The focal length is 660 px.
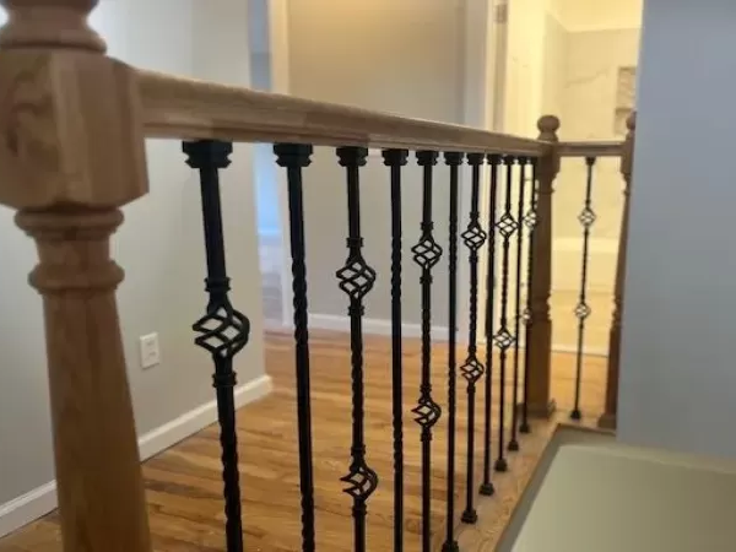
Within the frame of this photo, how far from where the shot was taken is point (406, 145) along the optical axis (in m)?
1.13

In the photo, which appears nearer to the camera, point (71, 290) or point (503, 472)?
point (71, 290)

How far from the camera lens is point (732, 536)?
2361mm

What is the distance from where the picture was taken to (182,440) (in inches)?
93.5

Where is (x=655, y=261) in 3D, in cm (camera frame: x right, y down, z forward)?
(97, -5, 220)

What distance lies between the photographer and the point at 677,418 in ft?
7.52

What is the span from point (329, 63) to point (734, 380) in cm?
248

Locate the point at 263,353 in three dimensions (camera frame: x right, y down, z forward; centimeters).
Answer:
(-44, 33, 279)

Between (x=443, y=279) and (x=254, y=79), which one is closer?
(x=443, y=279)

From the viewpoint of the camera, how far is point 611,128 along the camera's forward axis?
17.4 ft

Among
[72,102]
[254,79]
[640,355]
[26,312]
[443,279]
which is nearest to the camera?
[72,102]

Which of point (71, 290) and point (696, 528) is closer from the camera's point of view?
point (71, 290)

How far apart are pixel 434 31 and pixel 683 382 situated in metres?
2.06

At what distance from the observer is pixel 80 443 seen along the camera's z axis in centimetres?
60

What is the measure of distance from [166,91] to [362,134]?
40 cm

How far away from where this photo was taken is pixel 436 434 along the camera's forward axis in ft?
7.67

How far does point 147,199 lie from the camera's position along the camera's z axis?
2162 millimetres

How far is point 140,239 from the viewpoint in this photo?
2133 mm

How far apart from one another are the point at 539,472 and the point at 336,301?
180 centimetres

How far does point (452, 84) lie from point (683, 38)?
1.43 metres

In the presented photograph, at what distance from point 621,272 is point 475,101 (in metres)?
1.34

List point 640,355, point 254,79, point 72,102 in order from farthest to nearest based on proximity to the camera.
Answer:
point 254,79
point 640,355
point 72,102

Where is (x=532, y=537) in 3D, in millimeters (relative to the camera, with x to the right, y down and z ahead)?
(584, 927, 2330)
